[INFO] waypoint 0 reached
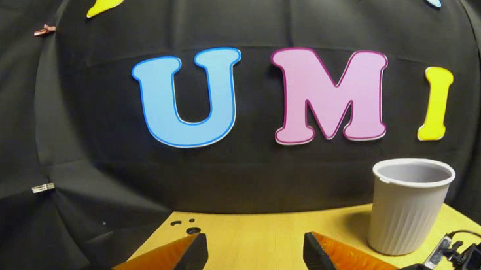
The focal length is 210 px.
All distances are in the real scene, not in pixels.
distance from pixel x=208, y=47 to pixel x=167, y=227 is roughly 65.8cm
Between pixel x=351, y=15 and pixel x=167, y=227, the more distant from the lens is pixel x=167, y=227.
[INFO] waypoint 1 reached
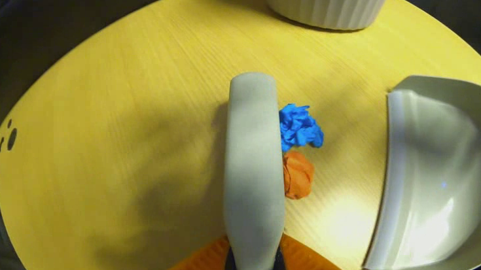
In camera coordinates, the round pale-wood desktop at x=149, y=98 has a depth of 20.3cm.
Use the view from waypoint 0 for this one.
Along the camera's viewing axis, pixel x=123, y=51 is 55.1cm out.
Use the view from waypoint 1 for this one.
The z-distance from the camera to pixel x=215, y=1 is 28.4cm.
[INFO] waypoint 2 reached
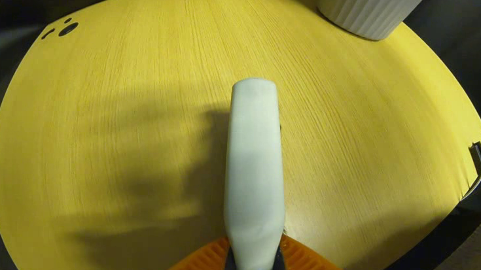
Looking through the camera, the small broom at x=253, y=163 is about 12.1cm away.
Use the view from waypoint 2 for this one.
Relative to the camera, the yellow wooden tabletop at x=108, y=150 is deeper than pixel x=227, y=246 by 5.9cm.
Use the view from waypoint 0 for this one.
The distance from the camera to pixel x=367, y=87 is 50.6cm.
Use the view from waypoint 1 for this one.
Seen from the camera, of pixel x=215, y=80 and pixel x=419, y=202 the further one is pixel x=215, y=80.
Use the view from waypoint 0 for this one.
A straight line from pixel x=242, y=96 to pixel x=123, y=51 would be 42.9cm long.
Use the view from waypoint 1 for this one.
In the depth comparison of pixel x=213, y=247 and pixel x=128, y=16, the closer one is pixel x=213, y=247.
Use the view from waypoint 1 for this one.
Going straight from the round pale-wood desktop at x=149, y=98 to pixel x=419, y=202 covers 28.7cm.
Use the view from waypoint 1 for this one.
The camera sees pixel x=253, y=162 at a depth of 11.8cm.
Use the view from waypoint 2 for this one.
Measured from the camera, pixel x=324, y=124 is 21.9cm away.
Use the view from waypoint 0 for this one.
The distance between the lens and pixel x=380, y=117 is 52.5cm.
